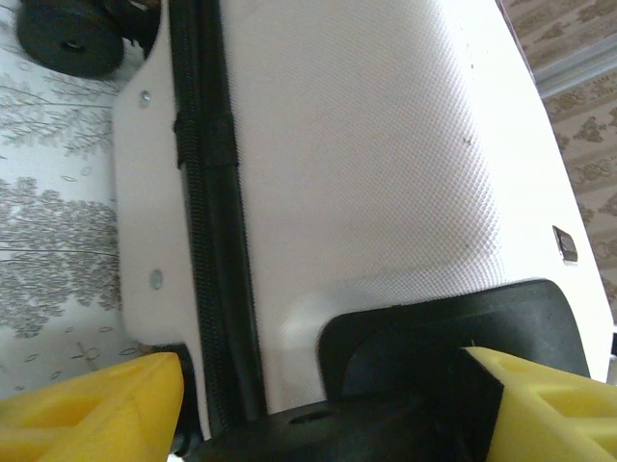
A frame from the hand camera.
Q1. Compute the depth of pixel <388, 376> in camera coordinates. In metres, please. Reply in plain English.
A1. Seen from the camera, pixel <388, 376> lies at a depth of 0.104 metres.

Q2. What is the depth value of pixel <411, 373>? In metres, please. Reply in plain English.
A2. The distance between the lens and pixel <411, 373> is 0.102 metres.

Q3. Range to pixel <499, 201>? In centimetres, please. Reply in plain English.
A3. From the lens, pixel <499, 201> is about 9.9 centimetres away.

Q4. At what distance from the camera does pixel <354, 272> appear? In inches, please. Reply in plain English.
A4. From where the picture was taken, pixel <354, 272> is about 4.5 inches away.

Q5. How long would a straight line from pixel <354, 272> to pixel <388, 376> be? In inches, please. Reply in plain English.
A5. A straight line from pixel <354, 272> to pixel <388, 376> would be 1.2 inches long.

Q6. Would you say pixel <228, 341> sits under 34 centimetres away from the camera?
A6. yes

